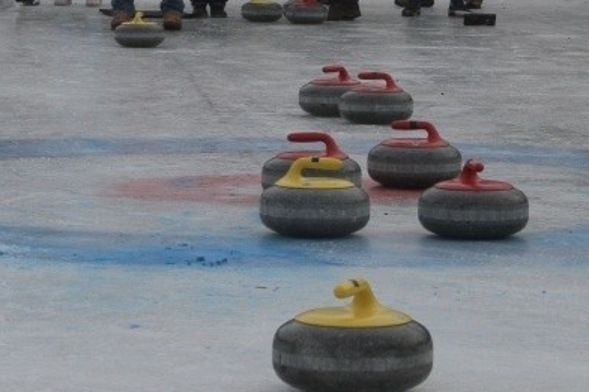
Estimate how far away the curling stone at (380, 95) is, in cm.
807.0
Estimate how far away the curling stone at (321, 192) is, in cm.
532.0
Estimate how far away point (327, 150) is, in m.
5.88
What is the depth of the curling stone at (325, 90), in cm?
844.5
